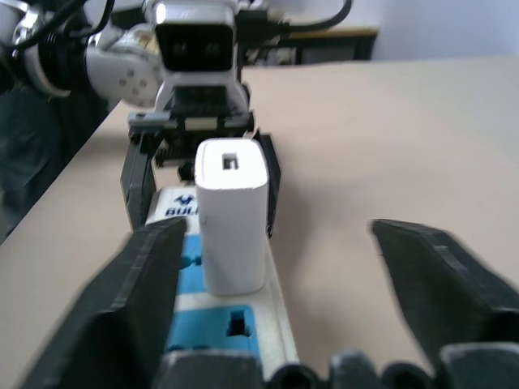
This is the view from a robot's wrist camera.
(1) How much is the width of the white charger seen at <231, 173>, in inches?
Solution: approximately 1 inch
